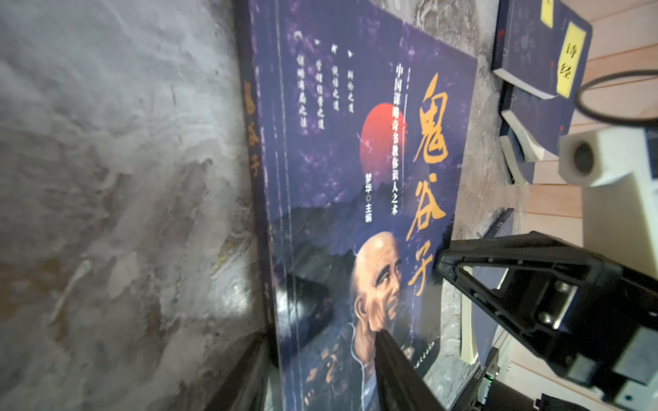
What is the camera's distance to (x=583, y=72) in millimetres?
313

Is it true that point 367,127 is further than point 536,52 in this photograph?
No

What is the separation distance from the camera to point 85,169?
56mm

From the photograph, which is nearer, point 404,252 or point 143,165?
point 143,165

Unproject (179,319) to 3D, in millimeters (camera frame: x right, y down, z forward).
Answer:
(-46, 33, 73)

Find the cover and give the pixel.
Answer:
(367, 348)

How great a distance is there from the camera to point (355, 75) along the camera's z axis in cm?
9.4

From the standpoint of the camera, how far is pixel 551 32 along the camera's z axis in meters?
0.28

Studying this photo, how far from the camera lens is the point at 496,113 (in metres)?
0.27

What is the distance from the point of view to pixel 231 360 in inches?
3.42

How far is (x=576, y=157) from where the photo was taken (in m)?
0.14

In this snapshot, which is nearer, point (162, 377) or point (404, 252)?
point (162, 377)

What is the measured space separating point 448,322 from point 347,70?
247 mm

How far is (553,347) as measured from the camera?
13.8 centimetres

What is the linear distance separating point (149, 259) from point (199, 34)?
6.3 centimetres

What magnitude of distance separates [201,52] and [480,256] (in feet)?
0.62

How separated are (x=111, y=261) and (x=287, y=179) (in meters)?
0.05

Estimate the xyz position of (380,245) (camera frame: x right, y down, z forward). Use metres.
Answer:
(0.031, 0.018, 0.123)
